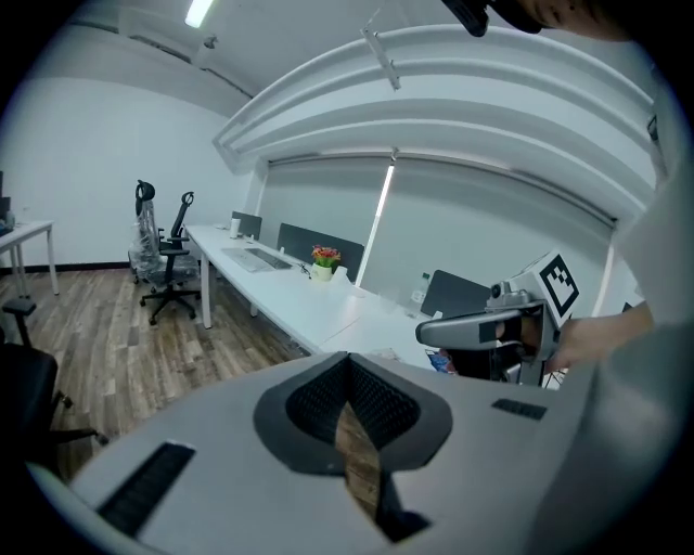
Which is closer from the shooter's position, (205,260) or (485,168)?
(485,168)

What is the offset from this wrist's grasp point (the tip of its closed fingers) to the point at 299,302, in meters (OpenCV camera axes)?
(-0.184, 0.056, 0.488)

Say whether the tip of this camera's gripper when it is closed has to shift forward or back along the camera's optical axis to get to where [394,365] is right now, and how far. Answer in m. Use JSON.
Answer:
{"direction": "back", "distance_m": 0.029}

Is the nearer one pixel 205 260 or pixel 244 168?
pixel 205 260

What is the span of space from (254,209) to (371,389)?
253.7 cm

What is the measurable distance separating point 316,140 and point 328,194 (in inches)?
20.98

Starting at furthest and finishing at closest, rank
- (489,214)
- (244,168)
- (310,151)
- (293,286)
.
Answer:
(244,168)
(310,151)
(489,214)
(293,286)

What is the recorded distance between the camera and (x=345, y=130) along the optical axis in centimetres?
108.6

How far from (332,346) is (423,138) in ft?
4.264

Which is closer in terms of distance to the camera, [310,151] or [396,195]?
[396,195]

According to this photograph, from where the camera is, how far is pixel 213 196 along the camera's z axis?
201.1cm

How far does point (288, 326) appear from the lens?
44.8 cm

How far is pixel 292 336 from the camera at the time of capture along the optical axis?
17.67 inches

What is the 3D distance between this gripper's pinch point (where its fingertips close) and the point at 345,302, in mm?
606

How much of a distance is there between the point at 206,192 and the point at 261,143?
45.21 inches

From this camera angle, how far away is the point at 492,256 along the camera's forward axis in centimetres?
81.0

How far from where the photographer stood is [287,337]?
144.0 cm

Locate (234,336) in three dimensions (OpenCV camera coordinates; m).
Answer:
(-0.968, 0.543, 1.208)

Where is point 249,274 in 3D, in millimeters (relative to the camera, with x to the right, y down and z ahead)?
(-456, 4, 707)

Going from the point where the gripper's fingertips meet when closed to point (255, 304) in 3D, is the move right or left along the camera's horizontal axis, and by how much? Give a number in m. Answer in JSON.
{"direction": "left", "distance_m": 0.334}

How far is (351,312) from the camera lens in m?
0.638

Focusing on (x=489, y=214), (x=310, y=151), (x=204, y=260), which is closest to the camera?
(x=489, y=214)

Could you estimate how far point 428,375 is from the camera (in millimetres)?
64

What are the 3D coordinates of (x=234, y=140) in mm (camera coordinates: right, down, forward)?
(-1600, -1918, 1675)

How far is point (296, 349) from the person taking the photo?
1327mm

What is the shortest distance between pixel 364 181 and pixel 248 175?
174.4 cm

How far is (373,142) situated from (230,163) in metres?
2.445
